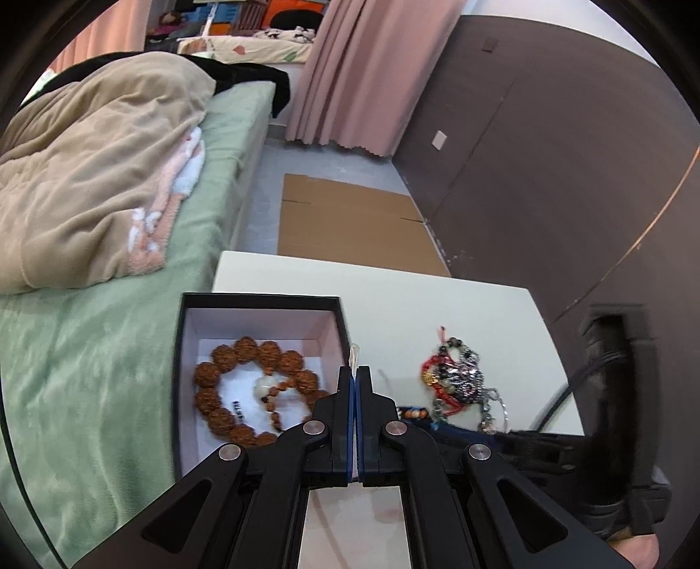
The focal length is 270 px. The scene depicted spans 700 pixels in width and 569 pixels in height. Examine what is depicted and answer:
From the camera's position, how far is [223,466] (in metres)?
0.057

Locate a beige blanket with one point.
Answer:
(88, 174)

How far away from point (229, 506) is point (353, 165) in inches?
63.37

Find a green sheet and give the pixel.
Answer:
(109,372)

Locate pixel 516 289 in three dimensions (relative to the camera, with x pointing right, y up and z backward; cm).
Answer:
(25.7, 2.2, -36.4)

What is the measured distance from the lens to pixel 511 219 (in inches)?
29.93

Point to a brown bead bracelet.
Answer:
[245, 350]

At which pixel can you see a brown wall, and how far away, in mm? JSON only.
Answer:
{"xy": [546, 174], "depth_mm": 600}

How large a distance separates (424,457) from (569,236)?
2.613 feet

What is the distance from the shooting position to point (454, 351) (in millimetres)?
262

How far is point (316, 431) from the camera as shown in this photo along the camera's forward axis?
0.255ft

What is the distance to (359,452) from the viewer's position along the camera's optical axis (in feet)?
0.238

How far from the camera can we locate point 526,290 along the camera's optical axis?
1.219 feet

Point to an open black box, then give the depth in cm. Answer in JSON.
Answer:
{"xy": [262, 300], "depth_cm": 16.4}

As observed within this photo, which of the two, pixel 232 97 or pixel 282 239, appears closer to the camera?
pixel 232 97

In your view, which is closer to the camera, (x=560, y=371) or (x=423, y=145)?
(x=560, y=371)

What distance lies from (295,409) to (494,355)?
0.742 feet

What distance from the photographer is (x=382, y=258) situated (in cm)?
99.7

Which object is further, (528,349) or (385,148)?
(385,148)

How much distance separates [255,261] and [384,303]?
0.134 metres

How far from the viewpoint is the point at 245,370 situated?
0.598ft

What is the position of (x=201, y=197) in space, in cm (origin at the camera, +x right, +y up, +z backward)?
(-19.6, 13.9, -29.2)
